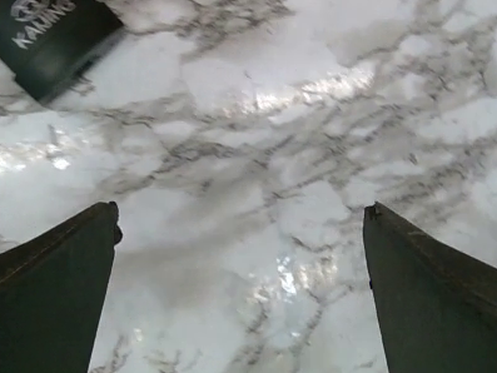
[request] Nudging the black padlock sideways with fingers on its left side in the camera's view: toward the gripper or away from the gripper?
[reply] toward the gripper
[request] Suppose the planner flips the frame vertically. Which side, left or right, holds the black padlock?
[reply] left
